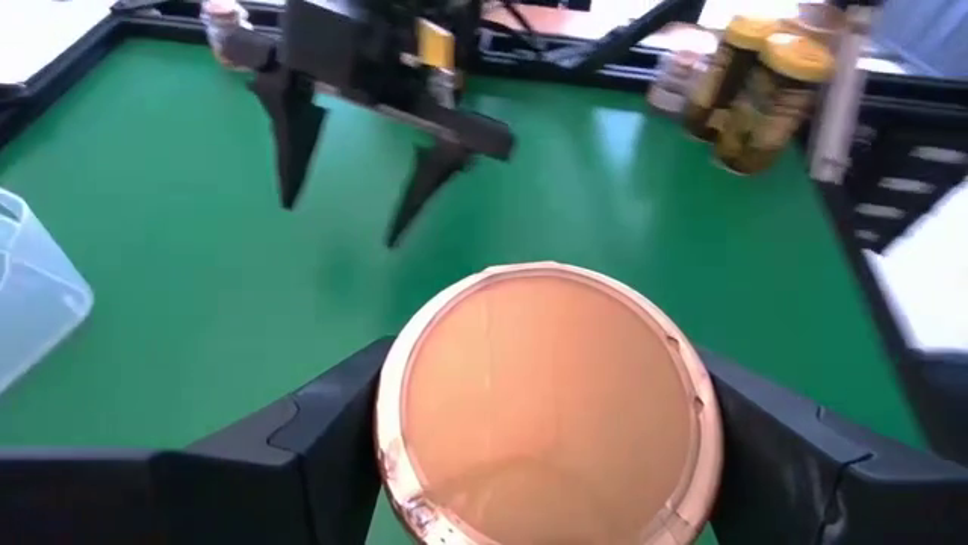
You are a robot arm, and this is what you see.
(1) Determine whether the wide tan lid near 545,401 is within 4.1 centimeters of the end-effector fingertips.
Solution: yes
